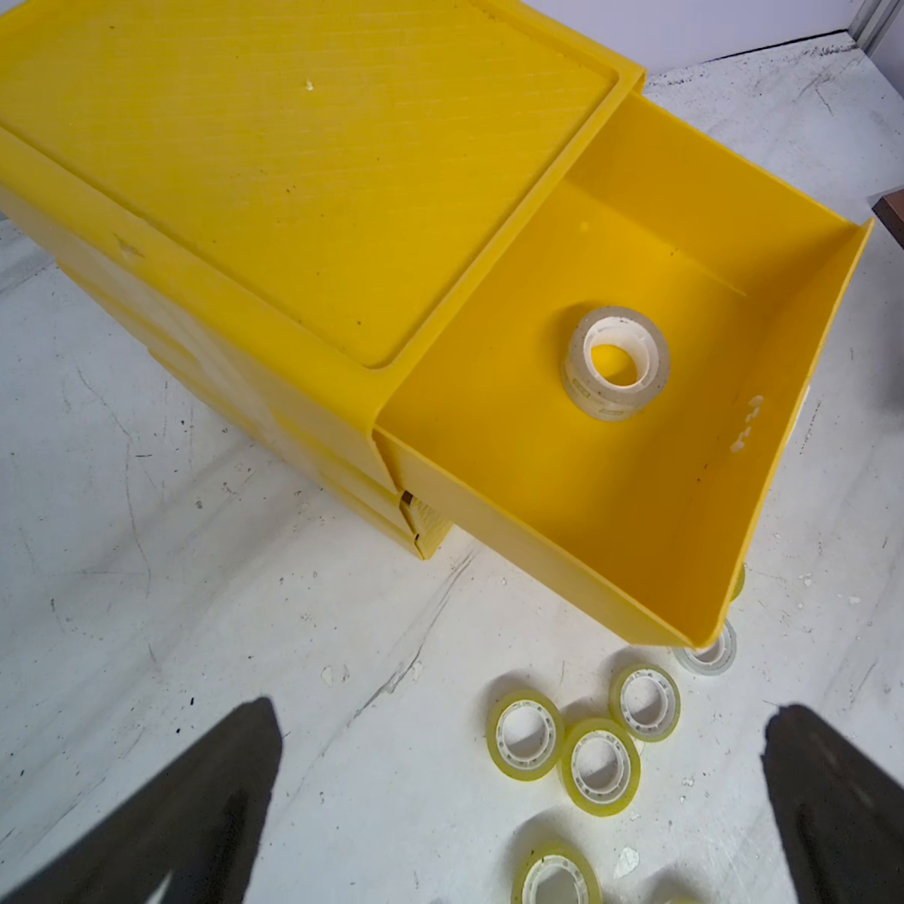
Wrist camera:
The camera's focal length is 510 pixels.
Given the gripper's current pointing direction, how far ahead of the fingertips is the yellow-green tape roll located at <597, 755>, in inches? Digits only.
5.5

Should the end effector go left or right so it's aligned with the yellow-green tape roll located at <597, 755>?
right

